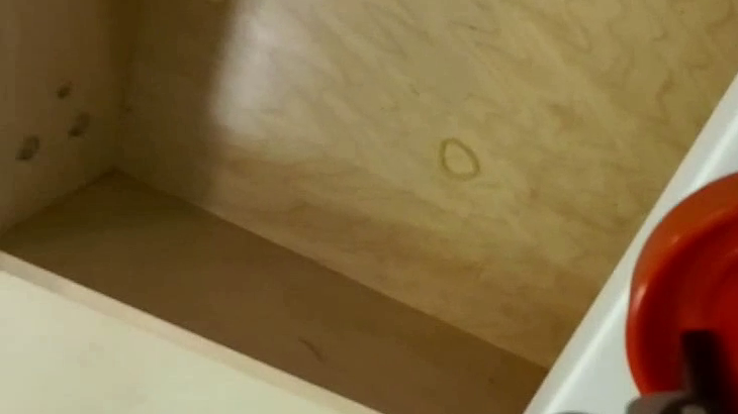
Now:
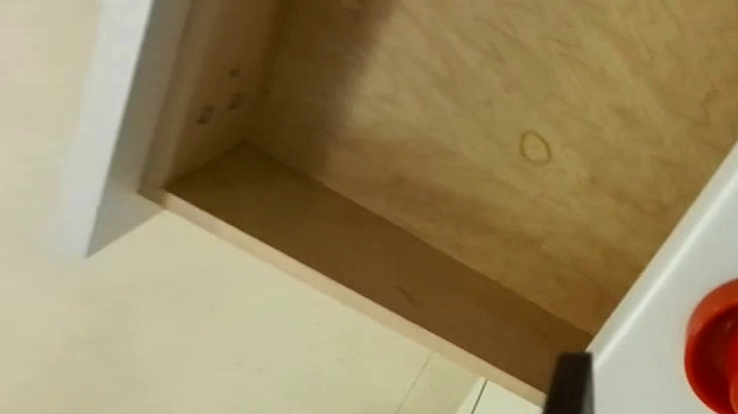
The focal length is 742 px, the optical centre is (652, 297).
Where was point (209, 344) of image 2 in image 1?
[196, 357]
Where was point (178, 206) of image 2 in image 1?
[11, 264]
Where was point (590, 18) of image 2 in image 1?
out of view
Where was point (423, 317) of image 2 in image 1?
[330, 377]
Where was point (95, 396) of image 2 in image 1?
[89, 413]
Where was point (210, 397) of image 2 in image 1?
[204, 409]
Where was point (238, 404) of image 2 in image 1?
out of view
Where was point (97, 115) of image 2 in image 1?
out of view
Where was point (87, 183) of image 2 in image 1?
out of view
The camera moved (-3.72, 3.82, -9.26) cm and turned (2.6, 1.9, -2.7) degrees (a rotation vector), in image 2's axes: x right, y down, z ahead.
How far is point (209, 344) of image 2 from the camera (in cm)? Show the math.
Match in image 1: (196, 357)
Lens distortion: small
Corrected for the turn = (196, 357) rotated by (-2.6, -1.9, 2.7) degrees = (156, 370)
Disparity in x = 156 - 209 = -53 px
Pixels from centre = 156 - 652 = -496 px
Depth = (focal length * move right - pixels from centre * move ahead) / disparity = (742 * (-3.72) - (-496) * (-9.26)) / (-53) = (-2760.24 - 4592.96) / (-53) = -7353.2 / (-53) = 138.7 cm
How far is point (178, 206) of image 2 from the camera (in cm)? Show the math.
Match in image 1: (11, 264)
Lens distortion: small
Corrected for the turn = (11, 264) rotated by (-2.6, -1.9, 2.7) degrees = (-30, 266)
Disparity in x = -30 - 178 = -208 px
Pixels from centre = -30 - 652 = -682 px
Depth = (focal length * move right - pixels from centre * move ahead) / disparity = (742 * (-3.72) - (-682) * (-9.26)) / (-208) = (-2760.24 - 6315.32) / (-208) = -9075.56 / (-208) = 43.6 cm
